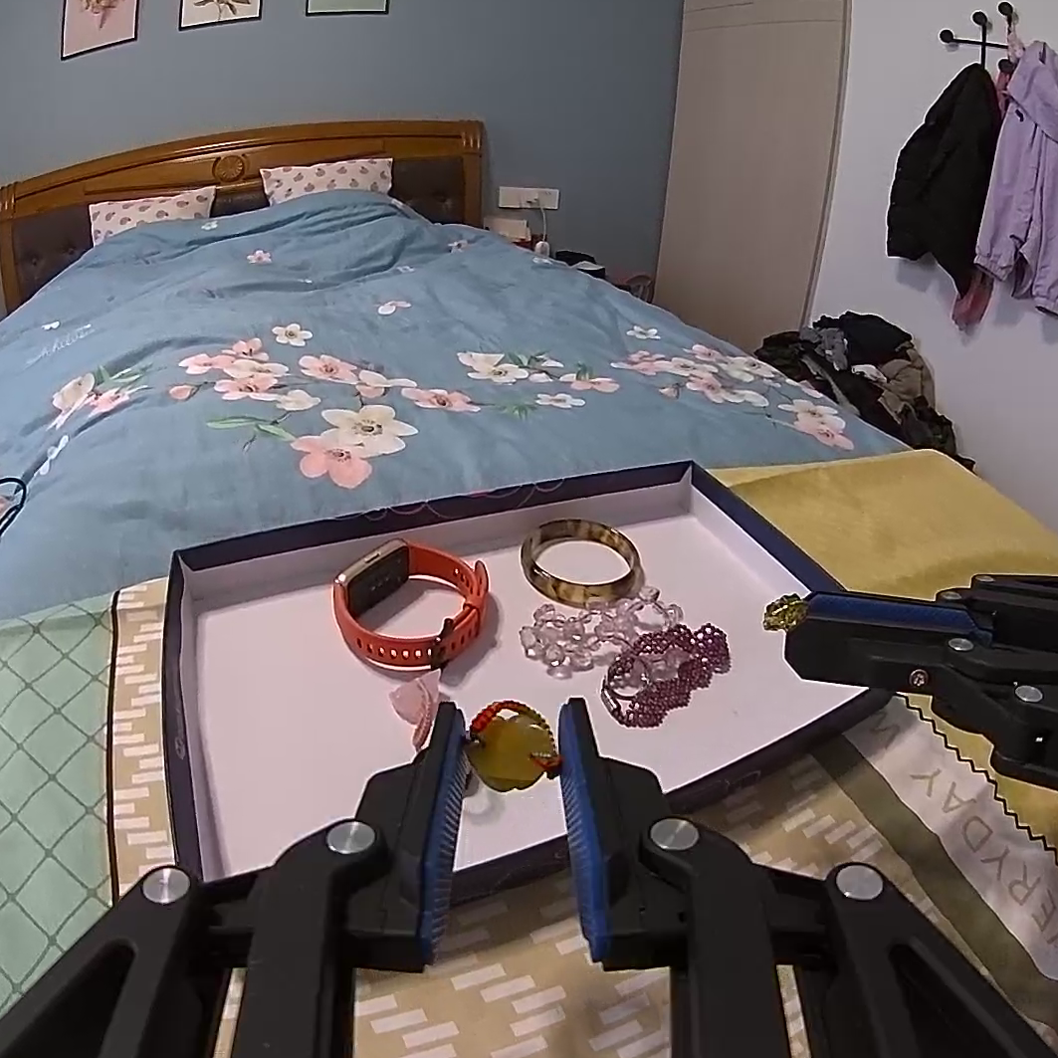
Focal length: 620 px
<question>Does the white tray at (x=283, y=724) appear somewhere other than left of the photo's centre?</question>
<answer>no</answer>
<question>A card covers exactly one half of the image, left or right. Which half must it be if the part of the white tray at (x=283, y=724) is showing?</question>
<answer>right</answer>
